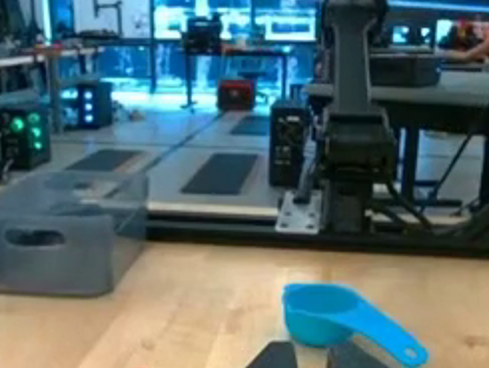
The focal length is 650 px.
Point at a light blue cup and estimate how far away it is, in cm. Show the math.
Position in the image: (332, 313)
Edges: (284, 307), (409, 334)
Apparent size = √((409 − 284)² + (334 − 307)²) = 128 px
Real size ≈ 9.9 cm
Depth = focal length × real size ÷ apparent size = 650 × 9.9 ÷ 128 = 50.3 cm
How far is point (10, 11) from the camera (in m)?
4.999
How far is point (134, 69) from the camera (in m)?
5.404
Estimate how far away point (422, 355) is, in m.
0.475
